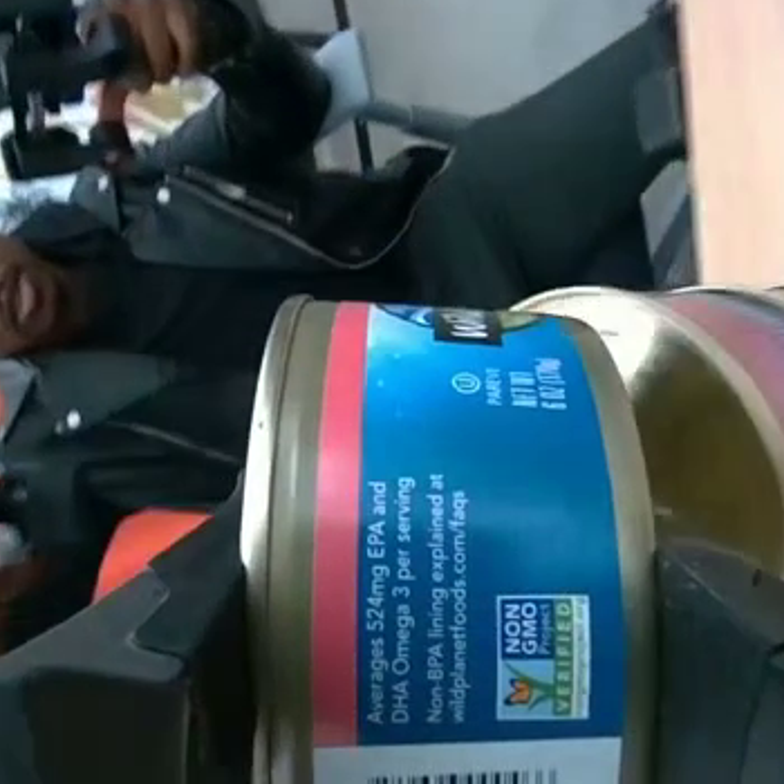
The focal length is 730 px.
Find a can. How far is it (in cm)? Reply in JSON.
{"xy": [446, 529], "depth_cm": 7.8}
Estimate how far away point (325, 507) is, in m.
0.079
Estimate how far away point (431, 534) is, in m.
0.078
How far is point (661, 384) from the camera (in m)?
0.119
